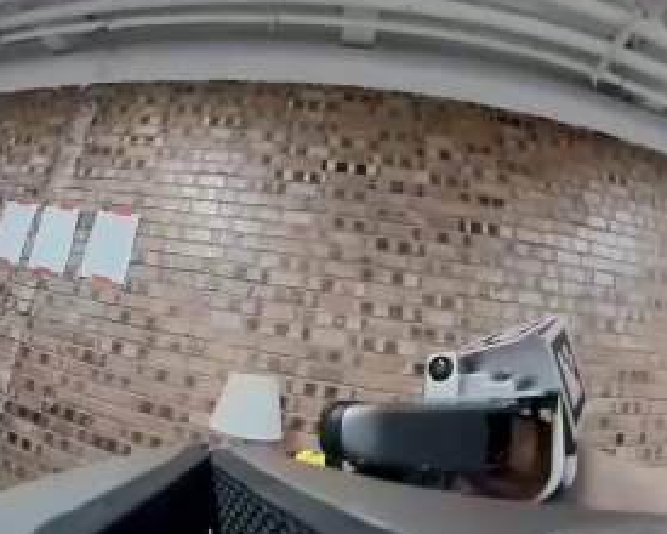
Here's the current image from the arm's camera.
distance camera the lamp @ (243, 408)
roughly 95.5 cm
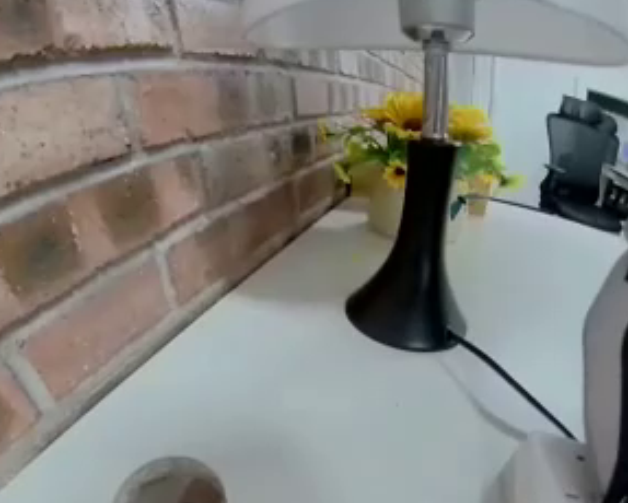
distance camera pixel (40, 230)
roughly 13.5 cm
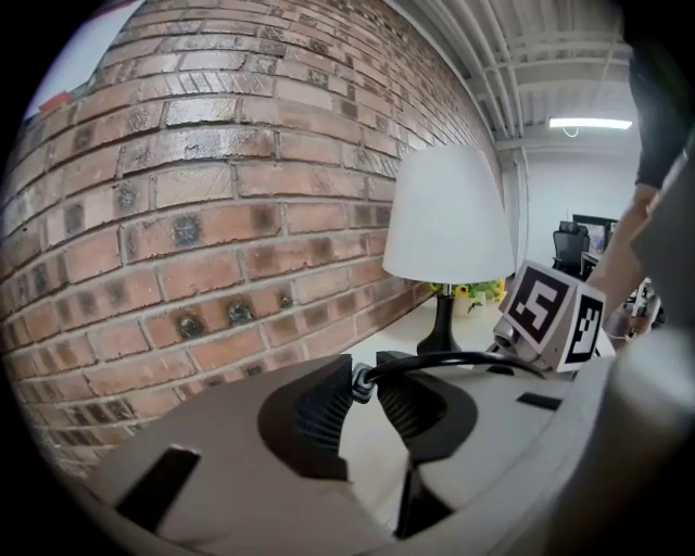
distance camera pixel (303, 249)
roughly 26.4 cm
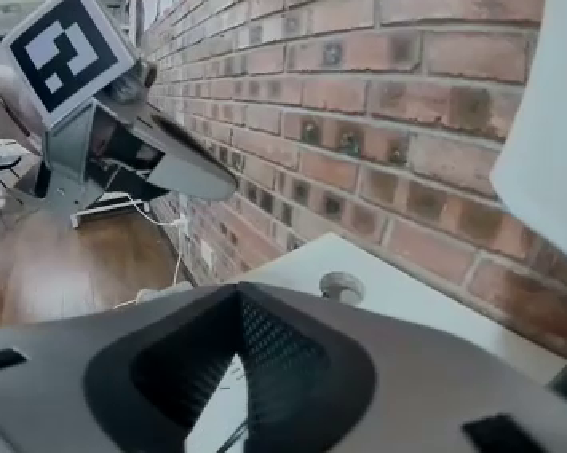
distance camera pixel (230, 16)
roughly 42.4 cm
